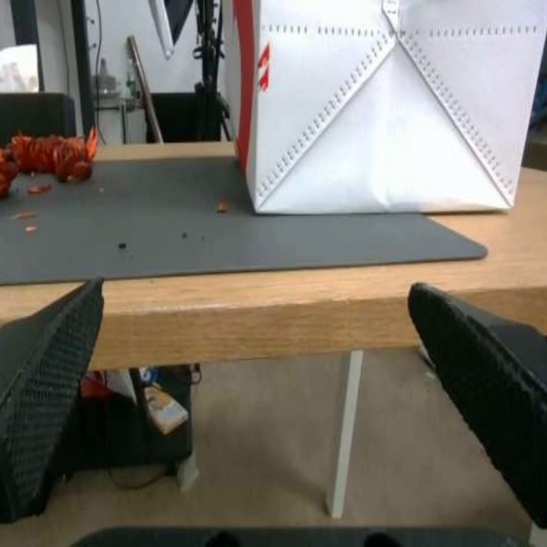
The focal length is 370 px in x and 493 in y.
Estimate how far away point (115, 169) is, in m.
0.474
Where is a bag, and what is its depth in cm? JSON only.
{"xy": [390, 114], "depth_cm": 25.8}
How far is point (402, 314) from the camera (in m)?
0.160
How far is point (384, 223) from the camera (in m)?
0.248
